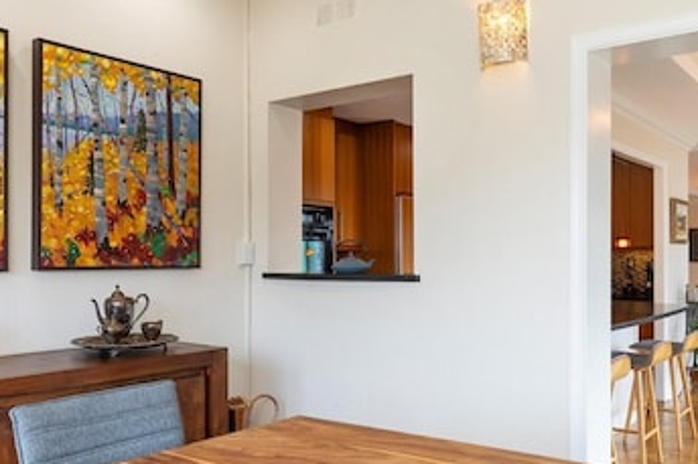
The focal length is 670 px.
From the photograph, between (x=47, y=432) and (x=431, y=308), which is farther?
(x=431, y=308)

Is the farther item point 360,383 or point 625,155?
point 625,155

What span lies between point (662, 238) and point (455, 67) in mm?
3965

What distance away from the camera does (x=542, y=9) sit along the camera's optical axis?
2609 mm

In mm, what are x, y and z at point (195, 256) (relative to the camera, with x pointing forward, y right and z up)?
(3409, -741, -125)

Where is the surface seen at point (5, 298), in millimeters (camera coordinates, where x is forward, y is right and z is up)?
(2753, -1317, -264)

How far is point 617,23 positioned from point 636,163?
4020mm

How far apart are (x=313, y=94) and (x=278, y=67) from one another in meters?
0.29

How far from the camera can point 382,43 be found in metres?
3.14

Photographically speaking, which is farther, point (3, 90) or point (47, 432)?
point (3, 90)

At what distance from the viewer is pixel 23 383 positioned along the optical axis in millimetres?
2294

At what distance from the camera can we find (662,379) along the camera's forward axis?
5.24 meters

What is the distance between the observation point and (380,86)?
127 inches

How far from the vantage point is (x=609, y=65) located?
8.59ft

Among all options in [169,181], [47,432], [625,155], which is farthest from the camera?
[625,155]

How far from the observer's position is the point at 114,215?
121 inches

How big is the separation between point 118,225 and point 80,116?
1.59 feet

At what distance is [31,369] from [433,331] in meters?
1.54

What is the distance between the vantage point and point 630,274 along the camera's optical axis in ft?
22.4

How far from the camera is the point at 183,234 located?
3.34 metres

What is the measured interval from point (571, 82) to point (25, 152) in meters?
2.15

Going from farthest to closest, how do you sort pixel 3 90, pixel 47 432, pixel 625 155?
1. pixel 625 155
2. pixel 3 90
3. pixel 47 432

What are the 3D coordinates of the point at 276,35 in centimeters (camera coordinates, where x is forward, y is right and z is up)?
(361, -36, 102)
